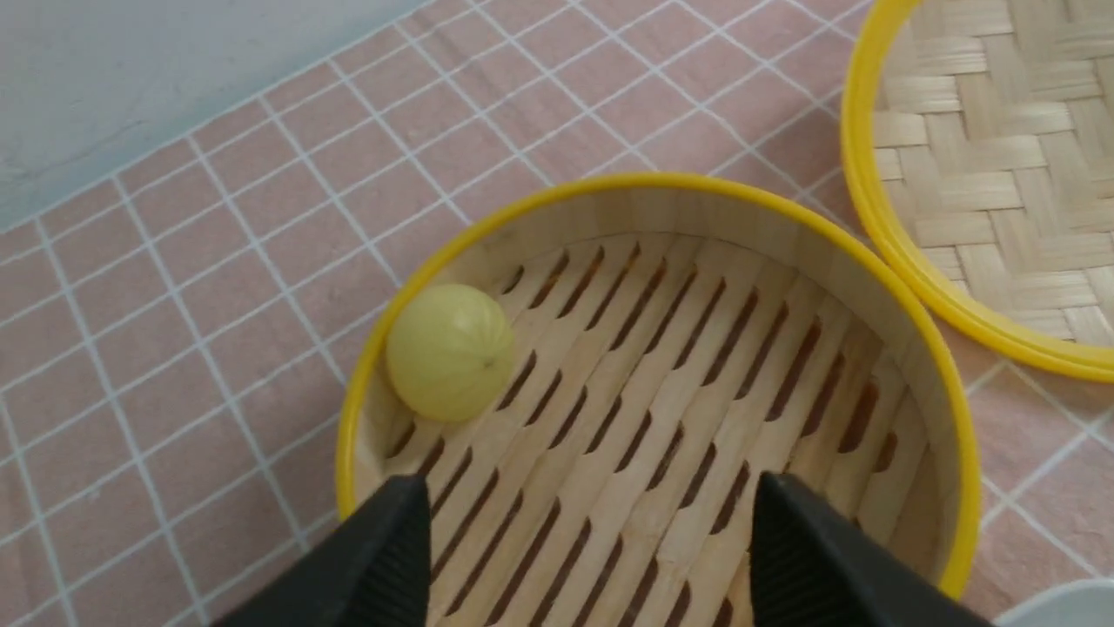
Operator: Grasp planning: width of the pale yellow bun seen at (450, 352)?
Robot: 5.4 cm
